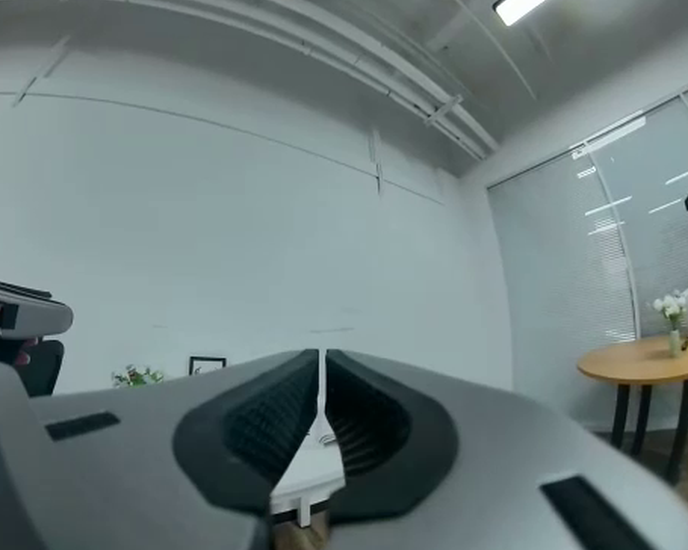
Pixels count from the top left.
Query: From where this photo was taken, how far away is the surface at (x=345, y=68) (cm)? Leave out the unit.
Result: 121.0
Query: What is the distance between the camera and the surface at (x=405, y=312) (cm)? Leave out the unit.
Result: 160.1
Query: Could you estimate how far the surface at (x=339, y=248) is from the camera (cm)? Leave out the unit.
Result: 136.8
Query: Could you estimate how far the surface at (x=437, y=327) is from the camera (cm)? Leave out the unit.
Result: 178.2
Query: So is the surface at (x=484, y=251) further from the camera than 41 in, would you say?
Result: Yep
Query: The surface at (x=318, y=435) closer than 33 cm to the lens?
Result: Nope
